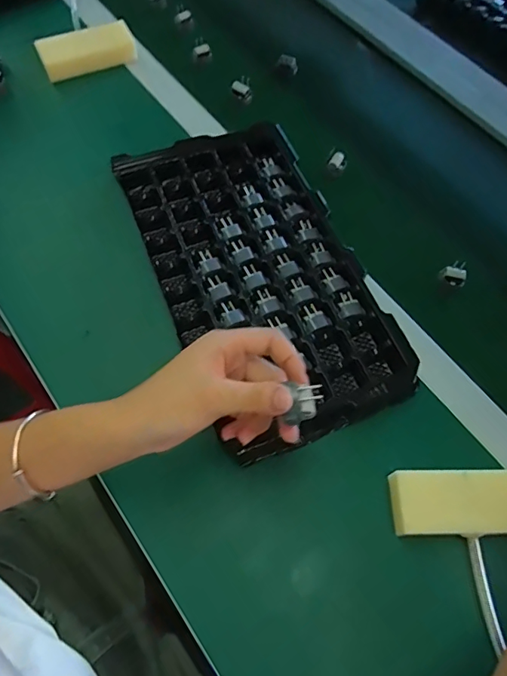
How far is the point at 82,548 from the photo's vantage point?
51.4cm

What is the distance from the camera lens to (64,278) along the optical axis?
73.0 cm

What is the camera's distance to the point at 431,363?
49.2 centimetres

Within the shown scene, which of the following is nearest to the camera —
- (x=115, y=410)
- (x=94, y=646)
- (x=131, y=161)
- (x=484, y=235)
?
(x=115, y=410)

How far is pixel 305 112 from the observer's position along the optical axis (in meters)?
1.171

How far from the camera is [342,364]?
44.9 centimetres

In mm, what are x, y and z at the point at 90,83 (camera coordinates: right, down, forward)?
(-218, -340, 633)

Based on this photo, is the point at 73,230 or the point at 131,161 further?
the point at 73,230

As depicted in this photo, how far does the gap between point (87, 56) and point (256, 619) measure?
687 mm

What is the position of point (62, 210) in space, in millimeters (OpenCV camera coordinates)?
(-278, -186, 692)

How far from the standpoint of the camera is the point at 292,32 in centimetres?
105.1

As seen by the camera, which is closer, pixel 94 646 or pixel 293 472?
pixel 94 646

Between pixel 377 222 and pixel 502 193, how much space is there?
34.4cm

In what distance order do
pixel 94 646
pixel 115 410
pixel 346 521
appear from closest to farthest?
pixel 115 410 < pixel 94 646 < pixel 346 521

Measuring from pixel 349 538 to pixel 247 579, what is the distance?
0.106 metres

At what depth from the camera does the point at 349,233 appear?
1.292 metres

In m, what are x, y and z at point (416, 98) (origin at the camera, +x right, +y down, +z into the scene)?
(0.356, -0.521, 1.032)

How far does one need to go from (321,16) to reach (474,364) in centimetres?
81.8

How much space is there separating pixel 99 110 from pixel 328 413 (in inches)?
20.44

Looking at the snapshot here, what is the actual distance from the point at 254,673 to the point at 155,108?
2.222 ft

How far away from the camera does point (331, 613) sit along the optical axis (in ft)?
1.380

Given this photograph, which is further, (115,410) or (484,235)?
(484,235)

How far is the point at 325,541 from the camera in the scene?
45.9cm
